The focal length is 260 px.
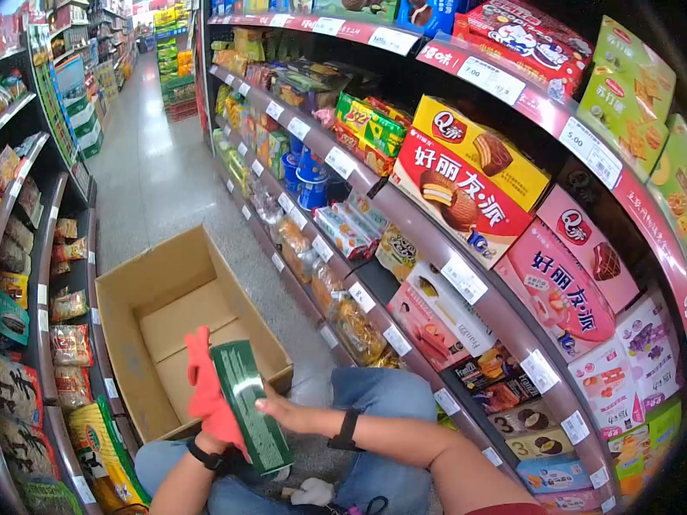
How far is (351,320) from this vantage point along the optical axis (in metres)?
0.706

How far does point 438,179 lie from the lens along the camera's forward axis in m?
0.388

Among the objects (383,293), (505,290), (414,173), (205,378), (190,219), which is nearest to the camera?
(205,378)

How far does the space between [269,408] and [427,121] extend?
1.585 feet

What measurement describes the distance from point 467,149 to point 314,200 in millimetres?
536

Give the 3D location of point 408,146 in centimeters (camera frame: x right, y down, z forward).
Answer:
(11.3, -18.5, 40.6)

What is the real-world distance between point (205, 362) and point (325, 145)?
0.484 metres

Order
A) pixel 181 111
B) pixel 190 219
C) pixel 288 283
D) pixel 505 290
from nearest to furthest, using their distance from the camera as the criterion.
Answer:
pixel 505 290 < pixel 288 283 < pixel 190 219 < pixel 181 111

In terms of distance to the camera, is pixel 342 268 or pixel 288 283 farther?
pixel 288 283

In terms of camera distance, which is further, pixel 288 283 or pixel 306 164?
pixel 288 283

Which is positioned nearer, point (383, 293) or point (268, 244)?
point (383, 293)

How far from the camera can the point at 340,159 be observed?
0.525 m

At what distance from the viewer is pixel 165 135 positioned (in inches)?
65.37

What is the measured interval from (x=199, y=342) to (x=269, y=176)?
0.699 m

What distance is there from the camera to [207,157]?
152.6cm

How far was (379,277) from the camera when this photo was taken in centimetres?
70.2

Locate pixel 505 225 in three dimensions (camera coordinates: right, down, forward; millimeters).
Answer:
(239, -43, 332)

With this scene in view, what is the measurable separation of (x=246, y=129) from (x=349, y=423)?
104.9 centimetres

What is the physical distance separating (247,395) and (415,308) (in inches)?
15.24

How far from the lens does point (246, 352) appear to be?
0.340m

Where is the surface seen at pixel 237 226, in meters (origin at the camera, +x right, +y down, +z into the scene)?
(-0.521, -0.151, 1.222)

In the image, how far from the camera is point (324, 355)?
941 millimetres

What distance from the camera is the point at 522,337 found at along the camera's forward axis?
334mm
